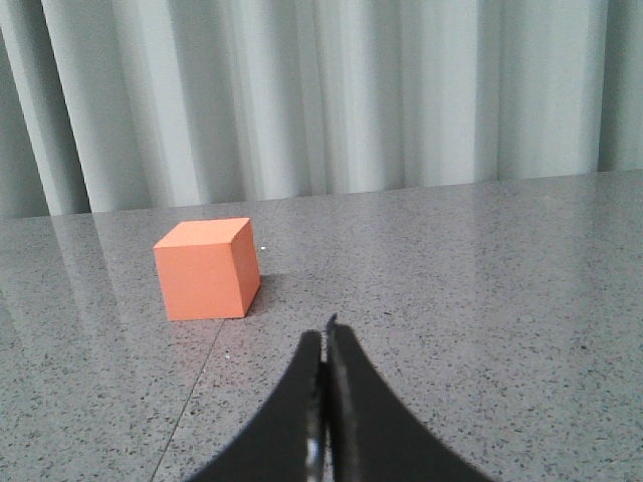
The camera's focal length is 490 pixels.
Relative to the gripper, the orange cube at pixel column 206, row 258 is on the left.
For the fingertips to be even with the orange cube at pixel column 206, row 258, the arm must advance 24.1 cm.
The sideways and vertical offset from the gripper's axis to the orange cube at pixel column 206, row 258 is 8.9 cm to the left and 8.0 cm down.
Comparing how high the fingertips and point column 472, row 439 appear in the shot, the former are higher.
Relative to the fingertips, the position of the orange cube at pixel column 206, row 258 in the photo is higher.
